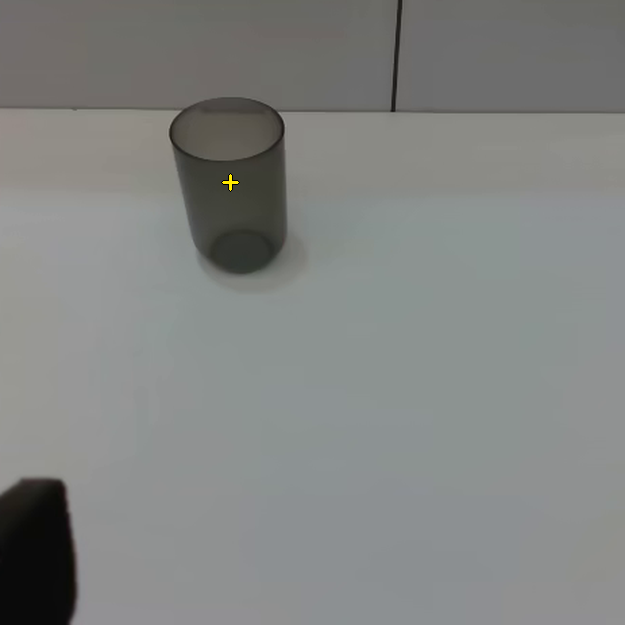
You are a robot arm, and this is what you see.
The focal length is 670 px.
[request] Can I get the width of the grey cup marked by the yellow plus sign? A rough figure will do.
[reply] Width-wise, the grey cup marked by the yellow plus sign comes in at 70 millimeters.
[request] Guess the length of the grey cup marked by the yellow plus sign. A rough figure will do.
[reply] Judging from the image, the grey cup marked by the yellow plus sign is about 124 millimeters long.
